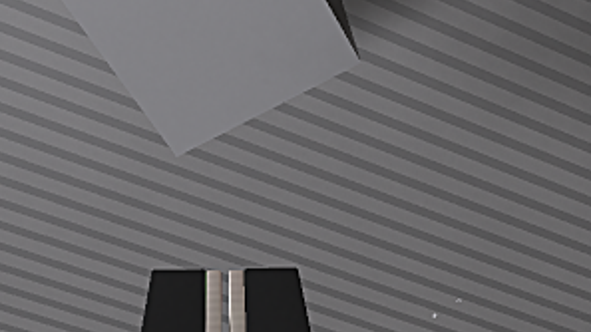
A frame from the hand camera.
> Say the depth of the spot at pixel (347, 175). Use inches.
11.5 in
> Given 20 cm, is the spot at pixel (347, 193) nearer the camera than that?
No
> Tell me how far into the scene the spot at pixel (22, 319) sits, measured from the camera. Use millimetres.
313 mm
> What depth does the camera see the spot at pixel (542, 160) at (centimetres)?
29.5 cm
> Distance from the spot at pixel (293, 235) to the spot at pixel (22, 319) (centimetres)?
9.7 cm
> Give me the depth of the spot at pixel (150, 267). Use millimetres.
306 mm
